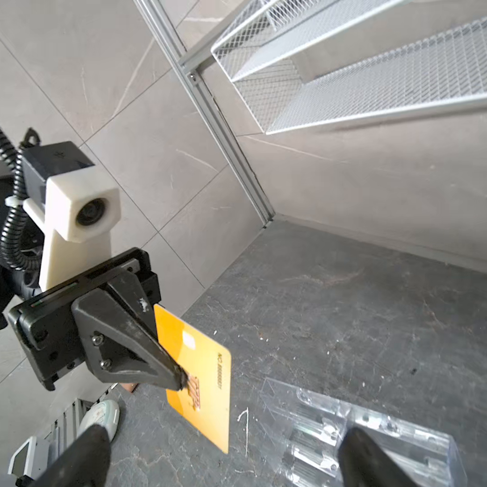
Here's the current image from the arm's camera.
### Work out how far left or right the gold card at x=197, y=352 is from the claw.
0.6 inches left.

### Determine the axial distance between the fingertips and the gold card at x=197, y=352.
A: 2.1 inches
B: 3.8 inches
A: 2.1 inches

